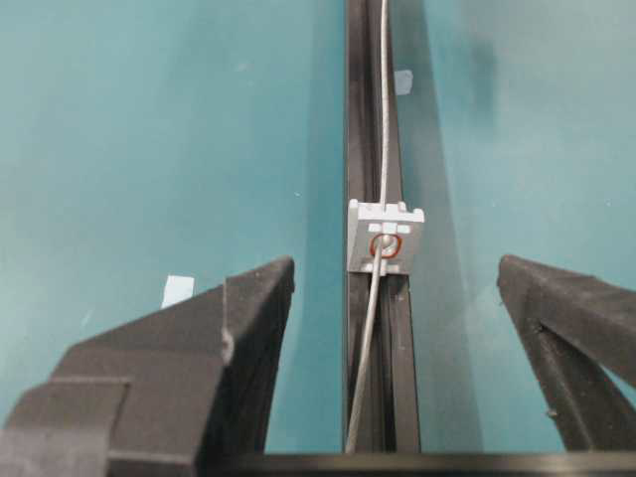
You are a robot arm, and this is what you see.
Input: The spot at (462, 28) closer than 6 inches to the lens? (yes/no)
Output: No
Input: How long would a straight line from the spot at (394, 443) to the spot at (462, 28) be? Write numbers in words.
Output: Ten inches
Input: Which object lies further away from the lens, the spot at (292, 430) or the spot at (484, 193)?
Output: The spot at (484, 193)
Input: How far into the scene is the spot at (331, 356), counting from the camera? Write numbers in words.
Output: Nine inches
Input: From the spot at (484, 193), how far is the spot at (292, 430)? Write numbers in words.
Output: Five inches
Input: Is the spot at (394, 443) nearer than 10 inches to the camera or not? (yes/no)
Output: Yes
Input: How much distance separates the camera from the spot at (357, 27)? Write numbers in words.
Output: Eleven inches
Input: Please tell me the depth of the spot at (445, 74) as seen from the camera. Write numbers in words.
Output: Thirteen inches
